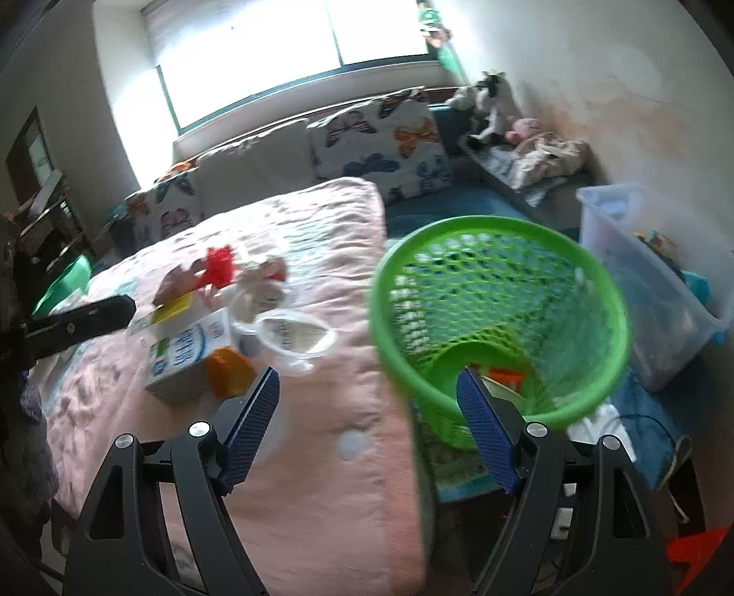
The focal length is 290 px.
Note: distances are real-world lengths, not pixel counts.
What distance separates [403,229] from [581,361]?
2.548ft

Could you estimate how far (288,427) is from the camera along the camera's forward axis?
7.87 inches

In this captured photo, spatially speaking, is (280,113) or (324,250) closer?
(324,250)

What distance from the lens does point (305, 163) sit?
43.48 inches

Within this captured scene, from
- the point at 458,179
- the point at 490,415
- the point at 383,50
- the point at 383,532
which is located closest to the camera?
the point at 490,415

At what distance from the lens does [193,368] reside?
21.6 cm

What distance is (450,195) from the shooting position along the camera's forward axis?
3.622 feet

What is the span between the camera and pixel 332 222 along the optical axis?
0.432 m

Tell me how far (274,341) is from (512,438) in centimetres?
18.9

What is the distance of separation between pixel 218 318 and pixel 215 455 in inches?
8.54

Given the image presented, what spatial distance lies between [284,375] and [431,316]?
0.236m

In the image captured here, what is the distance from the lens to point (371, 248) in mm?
360

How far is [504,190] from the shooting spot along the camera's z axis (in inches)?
37.73

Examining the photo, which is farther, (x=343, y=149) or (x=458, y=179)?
(x=458, y=179)

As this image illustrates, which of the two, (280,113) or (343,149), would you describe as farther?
(280,113)

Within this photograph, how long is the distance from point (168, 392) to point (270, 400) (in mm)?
197

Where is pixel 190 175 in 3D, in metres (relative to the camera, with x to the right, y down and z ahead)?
(-0.857, -0.592, 1.100)

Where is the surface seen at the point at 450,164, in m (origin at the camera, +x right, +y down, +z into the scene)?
(0.389, -0.622, 1.191)

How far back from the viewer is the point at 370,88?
60.38 inches

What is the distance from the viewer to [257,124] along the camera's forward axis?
160.8 centimetres

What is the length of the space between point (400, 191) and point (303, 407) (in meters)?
1.081

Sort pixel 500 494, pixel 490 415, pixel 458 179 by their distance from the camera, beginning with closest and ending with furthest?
pixel 490 415 → pixel 500 494 → pixel 458 179

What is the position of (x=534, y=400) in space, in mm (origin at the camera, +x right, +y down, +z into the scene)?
(256, 158, 365)
